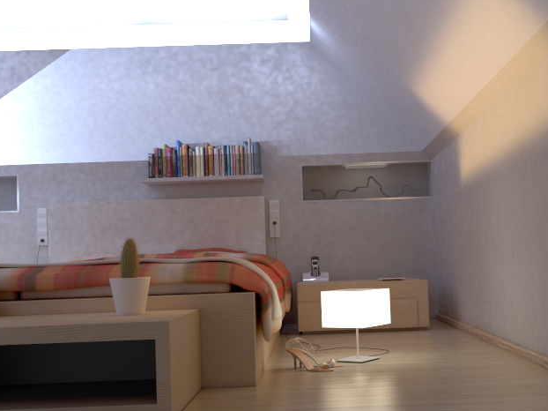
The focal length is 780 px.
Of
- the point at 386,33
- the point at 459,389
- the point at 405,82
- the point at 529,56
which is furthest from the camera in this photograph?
the point at 405,82

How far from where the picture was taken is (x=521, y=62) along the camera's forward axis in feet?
10.7

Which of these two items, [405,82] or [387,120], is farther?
[387,120]

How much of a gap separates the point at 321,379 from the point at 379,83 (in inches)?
113

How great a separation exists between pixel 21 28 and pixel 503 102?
4.10m

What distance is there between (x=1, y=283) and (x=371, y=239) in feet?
11.2

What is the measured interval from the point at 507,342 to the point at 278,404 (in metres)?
1.58

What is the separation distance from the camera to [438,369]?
10.5 feet

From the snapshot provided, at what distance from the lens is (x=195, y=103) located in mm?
6189

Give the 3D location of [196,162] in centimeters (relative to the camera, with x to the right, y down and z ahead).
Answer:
(-58, -32, 595)

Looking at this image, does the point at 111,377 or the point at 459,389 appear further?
the point at 111,377

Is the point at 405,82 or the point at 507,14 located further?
the point at 405,82

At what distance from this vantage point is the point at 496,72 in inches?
140

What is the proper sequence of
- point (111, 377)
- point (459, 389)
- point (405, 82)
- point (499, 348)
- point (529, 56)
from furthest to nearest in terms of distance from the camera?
1. point (405, 82)
2. point (499, 348)
3. point (529, 56)
4. point (111, 377)
5. point (459, 389)

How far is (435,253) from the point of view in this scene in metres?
5.97

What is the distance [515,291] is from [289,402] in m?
1.49

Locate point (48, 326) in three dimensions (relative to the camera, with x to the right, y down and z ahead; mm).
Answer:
(-684, 368, 2417)

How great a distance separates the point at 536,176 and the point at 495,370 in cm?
82

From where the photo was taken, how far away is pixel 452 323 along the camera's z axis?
17.1 feet

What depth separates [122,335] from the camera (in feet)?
7.89

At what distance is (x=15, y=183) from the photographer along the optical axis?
21.4 feet

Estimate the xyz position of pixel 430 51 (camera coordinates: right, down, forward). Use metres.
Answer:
(0.82, -0.81, 4.07)

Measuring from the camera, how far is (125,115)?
20.4ft
